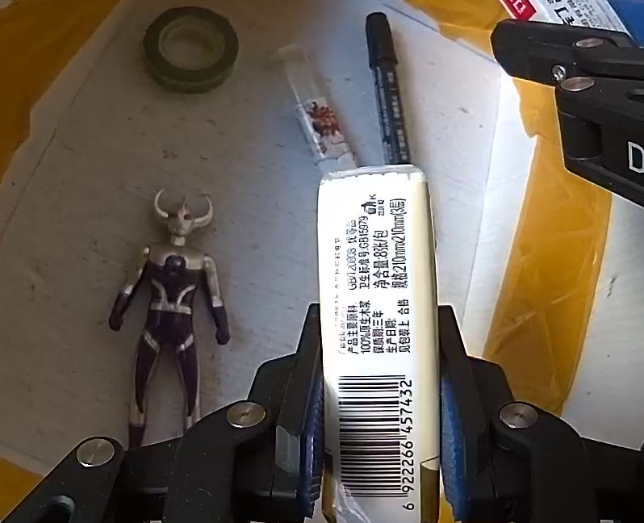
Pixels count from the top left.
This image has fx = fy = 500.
the surface at x=566, y=74 depth from viewpoint - 11 cm
the surface at x=639, y=461 z-depth - 7 cm
true distance the surface at x=639, y=461 to the surface at x=270, y=2 - 27 cm
camera depth of the surface at x=559, y=266 - 18 cm
farther target (the surface at x=157, y=42, the surface at x=277, y=487) - the surface at x=157, y=42
Distance (the surface at x=157, y=42, the surface at x=559, y=266) - 21 cm
range the surface at x=556, y=437 to the surface at x=566, y=74 - 9 cm
the surface at x=556, y=437 distance from viewpoint - 7 cm
